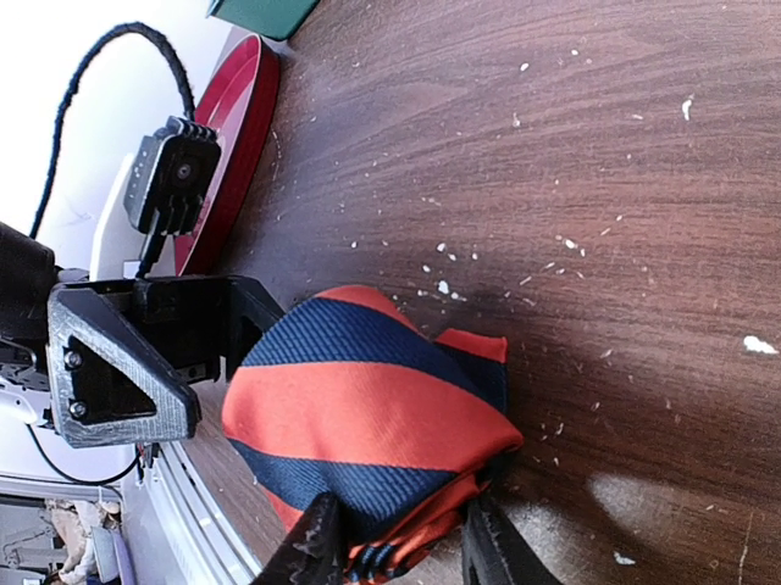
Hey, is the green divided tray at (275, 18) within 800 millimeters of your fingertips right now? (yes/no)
yes
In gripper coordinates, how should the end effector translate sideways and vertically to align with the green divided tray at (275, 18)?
left 114 millimeters, then up 192 millimeters
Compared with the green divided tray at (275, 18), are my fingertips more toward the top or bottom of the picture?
bottom
